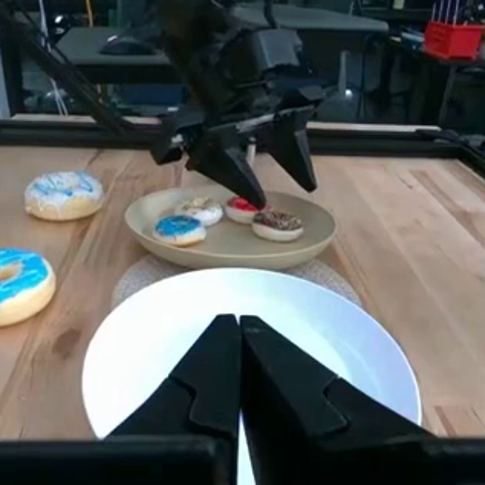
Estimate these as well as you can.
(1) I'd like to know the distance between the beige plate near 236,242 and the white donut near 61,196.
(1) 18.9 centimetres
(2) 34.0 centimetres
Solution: (1) 18.9 centimetres
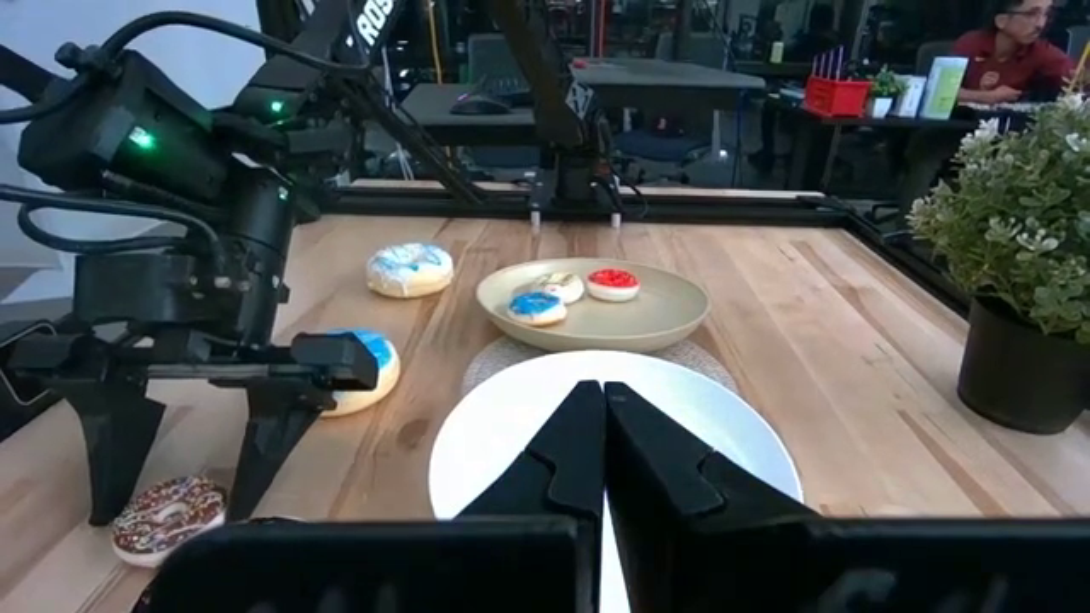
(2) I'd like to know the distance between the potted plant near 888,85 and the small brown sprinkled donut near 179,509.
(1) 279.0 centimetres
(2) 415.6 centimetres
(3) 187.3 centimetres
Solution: (1) 279.0 centimetres
